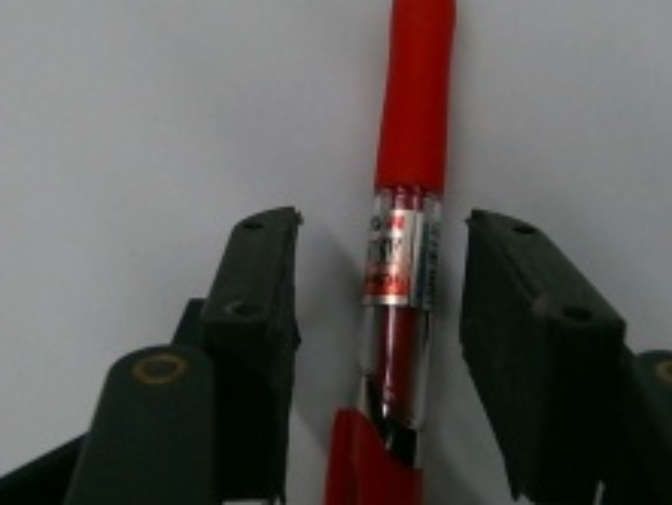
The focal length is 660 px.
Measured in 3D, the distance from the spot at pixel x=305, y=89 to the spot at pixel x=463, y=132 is 1.2 inches.
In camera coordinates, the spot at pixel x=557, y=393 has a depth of 2.8 inches.
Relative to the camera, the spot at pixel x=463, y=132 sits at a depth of 4.8 inches.
